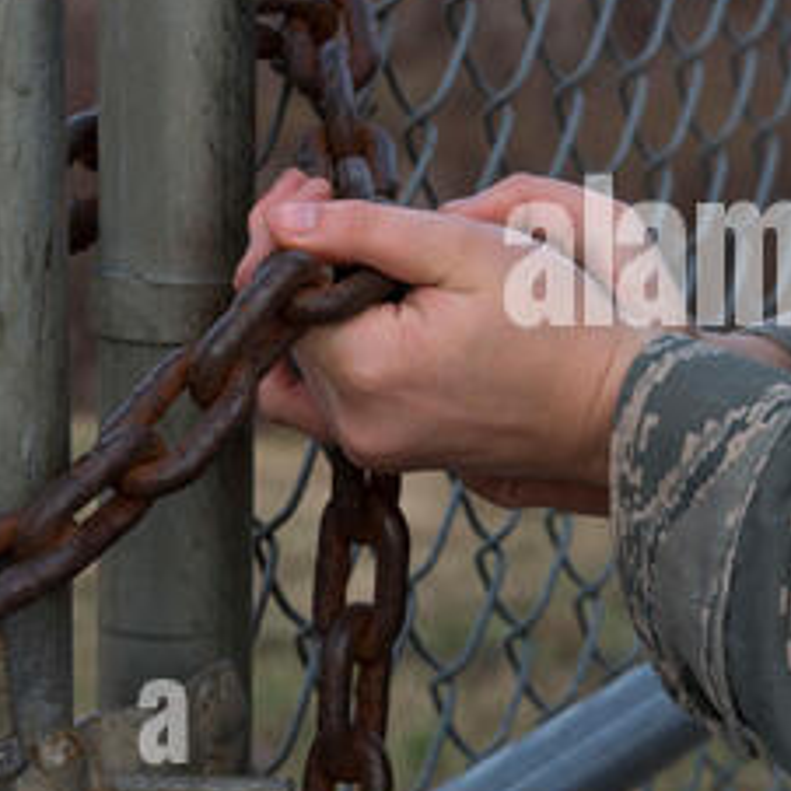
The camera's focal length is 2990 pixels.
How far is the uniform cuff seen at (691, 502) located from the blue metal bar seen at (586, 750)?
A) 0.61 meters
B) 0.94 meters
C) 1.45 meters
A)
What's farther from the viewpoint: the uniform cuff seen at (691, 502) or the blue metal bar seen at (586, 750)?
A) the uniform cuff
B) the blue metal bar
B)
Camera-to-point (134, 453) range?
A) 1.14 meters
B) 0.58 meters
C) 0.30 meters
A)
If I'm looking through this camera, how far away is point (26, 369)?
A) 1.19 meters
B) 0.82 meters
A)
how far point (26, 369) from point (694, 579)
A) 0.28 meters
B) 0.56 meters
A)
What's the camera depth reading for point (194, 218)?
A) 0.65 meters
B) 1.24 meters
B)
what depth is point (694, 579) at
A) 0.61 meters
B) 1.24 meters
B)
